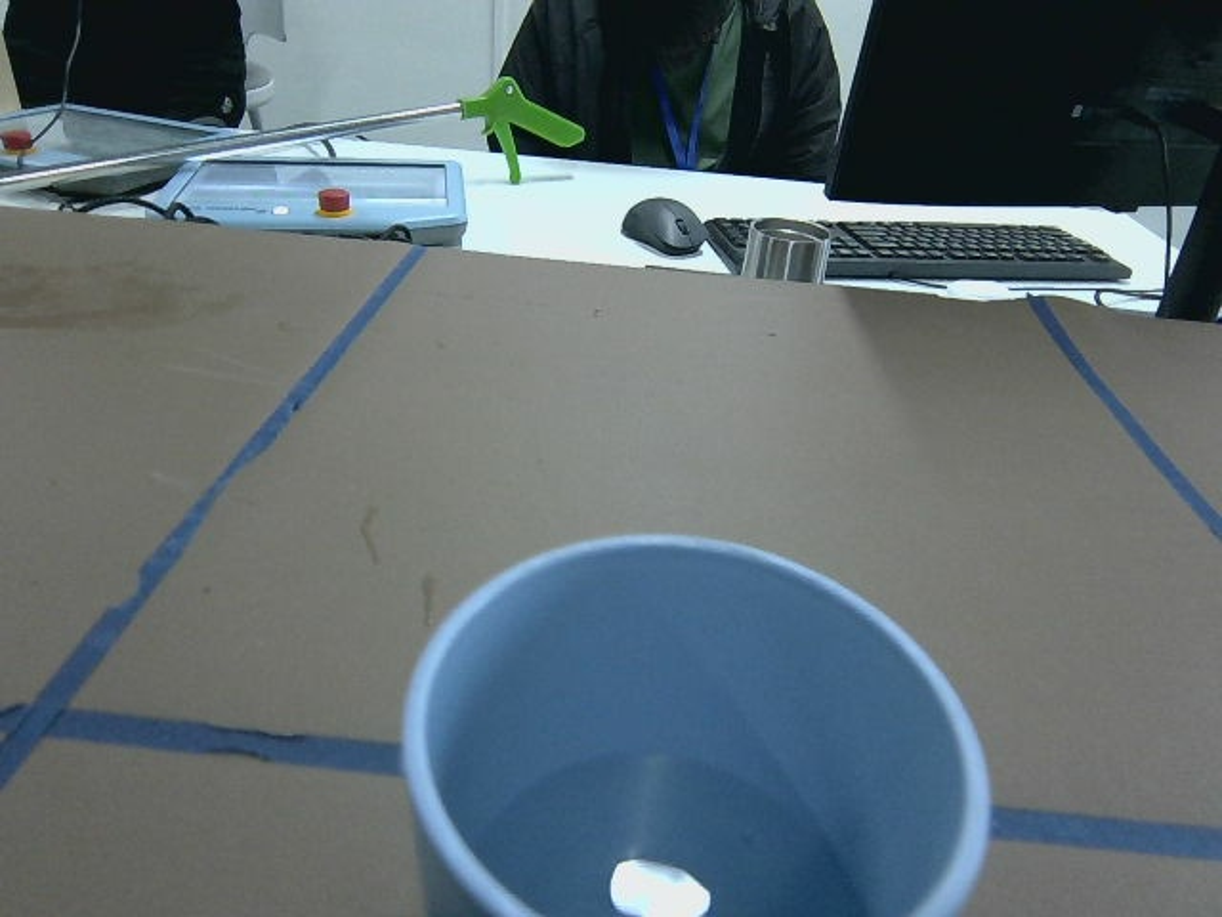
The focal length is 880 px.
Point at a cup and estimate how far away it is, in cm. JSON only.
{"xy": [659, 725], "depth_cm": 17.2}
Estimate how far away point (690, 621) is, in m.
0.159
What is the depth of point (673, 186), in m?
1.143
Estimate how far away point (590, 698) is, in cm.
16.8
